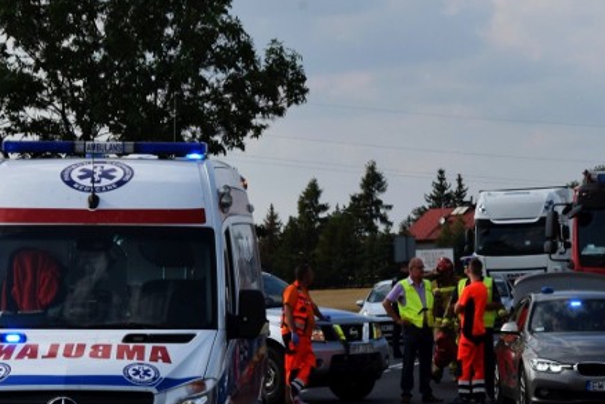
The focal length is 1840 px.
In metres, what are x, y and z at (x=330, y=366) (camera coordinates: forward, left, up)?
(24.19, -0.37, -2.16)

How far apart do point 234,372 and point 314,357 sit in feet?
38.4

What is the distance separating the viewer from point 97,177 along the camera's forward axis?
11.9m

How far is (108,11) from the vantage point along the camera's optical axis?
48169 millimetres

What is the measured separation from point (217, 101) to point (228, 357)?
36980mm

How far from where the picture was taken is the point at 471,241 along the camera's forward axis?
40658mm

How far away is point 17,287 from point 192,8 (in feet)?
120

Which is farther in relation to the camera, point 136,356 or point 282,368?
point 282,368

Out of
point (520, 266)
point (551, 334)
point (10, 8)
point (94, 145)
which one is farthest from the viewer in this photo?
point (10, 8)

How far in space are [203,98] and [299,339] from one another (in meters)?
25.9

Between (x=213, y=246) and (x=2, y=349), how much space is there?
1.61m

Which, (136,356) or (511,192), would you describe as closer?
(136,356)

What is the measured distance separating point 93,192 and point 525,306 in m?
11.2

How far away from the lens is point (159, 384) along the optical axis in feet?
34.3

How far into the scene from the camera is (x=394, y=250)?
38.2m

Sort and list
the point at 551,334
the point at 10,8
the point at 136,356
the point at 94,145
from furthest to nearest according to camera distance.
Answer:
the point at 10,8 > the point at 551,334 > the point at 94,145 > the point at 136,356

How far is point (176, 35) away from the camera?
47.8 m

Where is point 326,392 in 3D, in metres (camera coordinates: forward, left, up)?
(27.29, -0.36, -2.83)

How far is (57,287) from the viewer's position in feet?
37.4

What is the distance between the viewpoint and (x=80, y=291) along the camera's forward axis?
11.4m

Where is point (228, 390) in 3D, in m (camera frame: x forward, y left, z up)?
(11.10, 0.45, -1.14)

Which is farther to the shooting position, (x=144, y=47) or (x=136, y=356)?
(x=144, y=47)

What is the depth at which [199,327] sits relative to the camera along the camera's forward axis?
1126 cm
